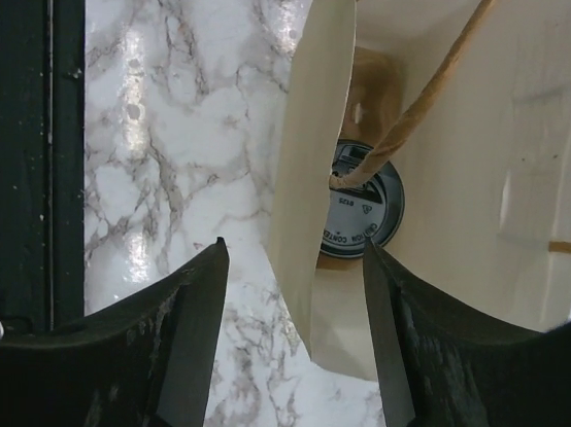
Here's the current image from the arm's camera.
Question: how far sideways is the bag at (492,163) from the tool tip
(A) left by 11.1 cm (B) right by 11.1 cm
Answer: B

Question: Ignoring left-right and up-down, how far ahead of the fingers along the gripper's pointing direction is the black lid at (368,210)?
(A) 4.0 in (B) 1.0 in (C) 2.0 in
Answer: A

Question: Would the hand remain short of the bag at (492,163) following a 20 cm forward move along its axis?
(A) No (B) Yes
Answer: A

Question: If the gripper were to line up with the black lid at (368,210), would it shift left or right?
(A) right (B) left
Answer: A

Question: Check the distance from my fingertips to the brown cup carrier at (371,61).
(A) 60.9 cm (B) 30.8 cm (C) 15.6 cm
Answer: B

